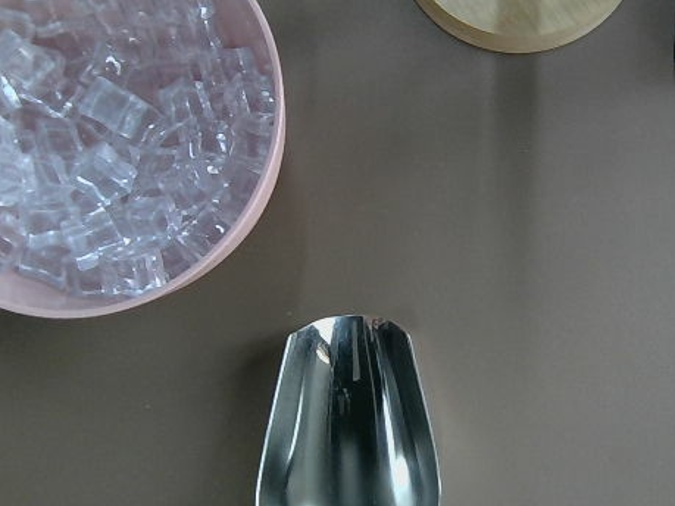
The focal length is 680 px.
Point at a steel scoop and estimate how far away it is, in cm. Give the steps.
Location: (347, 461)
Endpoints: (259, 467), (441, 482)
Span in pixels = √((441 − 259)² + (482 − 467)²) = 183 px
True span ≈ 9.7 cm
Distance from the camera = focal length × true span ÷ span in pixels = 680 × 9.7 ÷ 183 = 36.0 cm
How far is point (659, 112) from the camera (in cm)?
41.0
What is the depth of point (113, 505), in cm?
39.6
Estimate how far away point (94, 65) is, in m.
0.37
